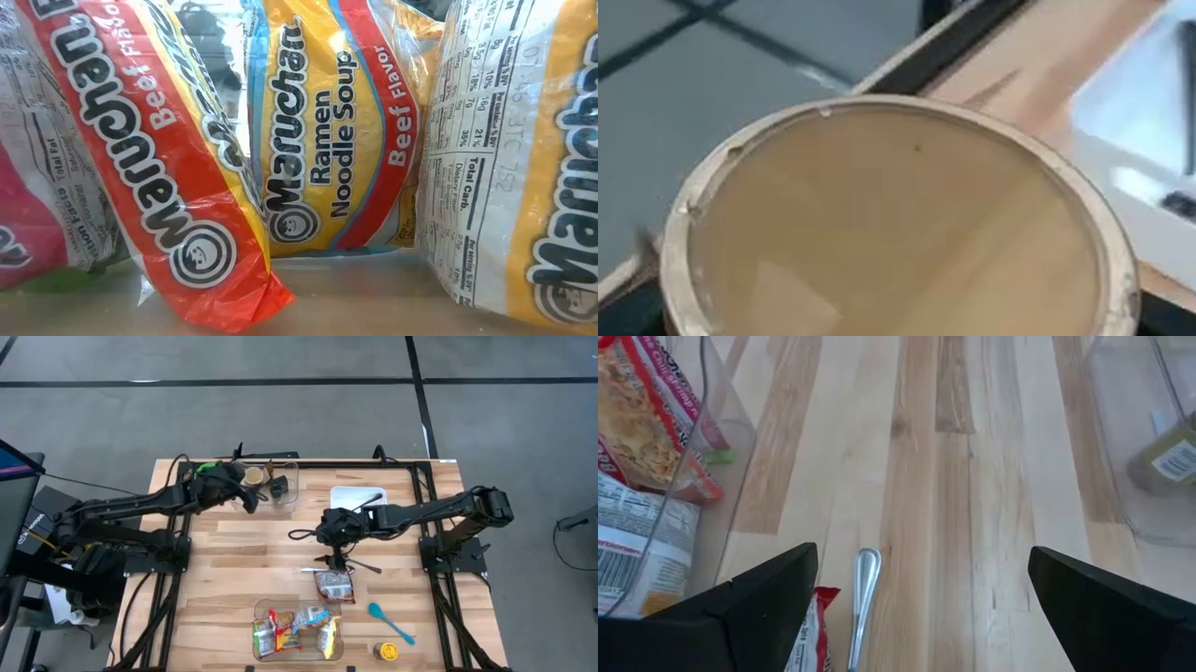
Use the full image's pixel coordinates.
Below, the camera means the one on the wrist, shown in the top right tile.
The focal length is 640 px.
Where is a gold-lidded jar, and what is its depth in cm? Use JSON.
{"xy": [903, 293], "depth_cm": 9.7}
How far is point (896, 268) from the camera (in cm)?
9.9
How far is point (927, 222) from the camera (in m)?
0.101
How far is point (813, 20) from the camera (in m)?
2.229
